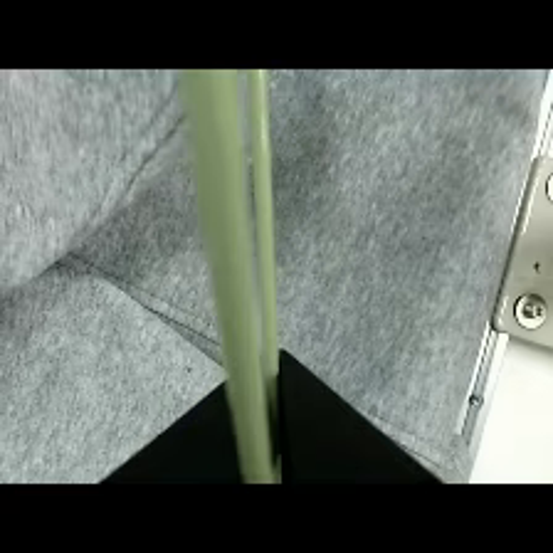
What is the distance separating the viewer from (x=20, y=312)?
25.0 cm

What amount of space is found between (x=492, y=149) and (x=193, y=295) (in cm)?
16.3

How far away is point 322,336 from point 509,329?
0.360 ft

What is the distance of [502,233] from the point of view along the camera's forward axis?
280mm

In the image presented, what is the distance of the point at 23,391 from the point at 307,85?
0.197m

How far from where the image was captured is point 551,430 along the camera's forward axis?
337mm

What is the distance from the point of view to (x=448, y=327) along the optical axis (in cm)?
26.7

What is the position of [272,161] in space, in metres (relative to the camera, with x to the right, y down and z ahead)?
(0.007, -0.061, 0.293)

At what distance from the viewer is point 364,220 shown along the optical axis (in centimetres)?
28.9

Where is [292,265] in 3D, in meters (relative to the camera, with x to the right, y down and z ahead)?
(0.017, -0.010, 0.287)

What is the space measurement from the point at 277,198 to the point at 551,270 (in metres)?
0.154

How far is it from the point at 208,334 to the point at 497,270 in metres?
0.140

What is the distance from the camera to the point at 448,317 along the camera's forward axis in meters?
0.268

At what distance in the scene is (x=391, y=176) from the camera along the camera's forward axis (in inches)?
11.52

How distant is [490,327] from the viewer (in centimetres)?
31.9

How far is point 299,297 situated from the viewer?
284mm

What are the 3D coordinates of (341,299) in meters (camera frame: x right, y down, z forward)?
(0.040, 0.007, 0.281)

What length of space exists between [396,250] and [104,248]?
137 mm
